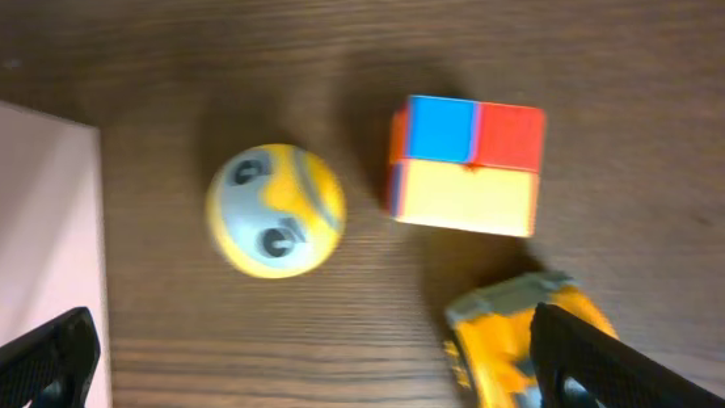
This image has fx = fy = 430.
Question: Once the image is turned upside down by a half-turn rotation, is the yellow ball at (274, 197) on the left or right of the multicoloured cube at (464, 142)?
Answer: Right

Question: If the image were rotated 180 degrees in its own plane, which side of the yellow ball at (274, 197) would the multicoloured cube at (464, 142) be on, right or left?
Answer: Left

